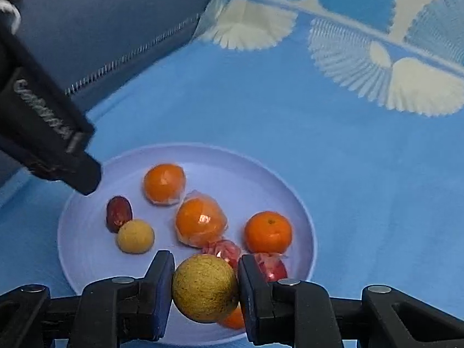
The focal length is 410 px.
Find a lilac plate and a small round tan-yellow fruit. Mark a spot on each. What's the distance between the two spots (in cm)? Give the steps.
Lilac plate: at (242, 186), depth ≈ 37.3 cm
Small round tan-yellow fruit: at (205, 282), depth ≈ 12.4 cm
Offset in the image plane ≈ 3.7 cm
Depth offset = 37.3 − 12.4 = 24.9 cm
Distance = √(offset in the image plane² + depth offset²) = √(3.7² + 24.9²) = 25.2 cm
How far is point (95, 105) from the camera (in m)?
0.465
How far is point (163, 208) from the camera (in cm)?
35.2
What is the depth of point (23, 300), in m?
0.084
